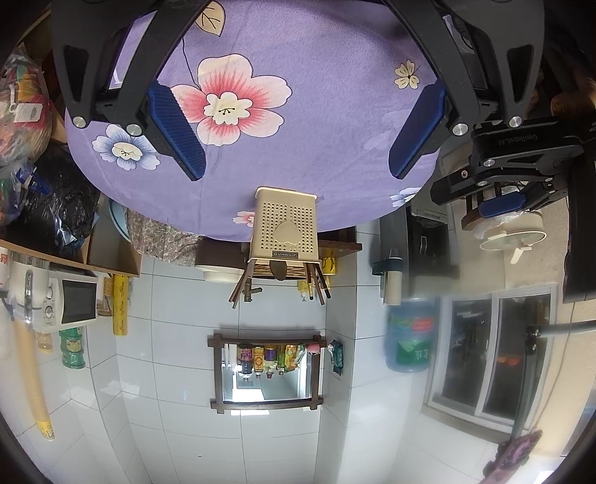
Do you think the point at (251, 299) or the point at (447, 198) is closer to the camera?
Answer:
point at (447, 198)
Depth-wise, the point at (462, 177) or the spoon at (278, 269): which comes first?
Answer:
point at (462, 177)
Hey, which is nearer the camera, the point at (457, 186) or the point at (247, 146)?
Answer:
point at (457, 186)
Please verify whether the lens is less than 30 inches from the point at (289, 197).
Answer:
Yes.
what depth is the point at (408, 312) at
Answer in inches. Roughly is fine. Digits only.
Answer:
41
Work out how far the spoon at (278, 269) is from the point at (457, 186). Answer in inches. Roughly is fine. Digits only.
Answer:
15
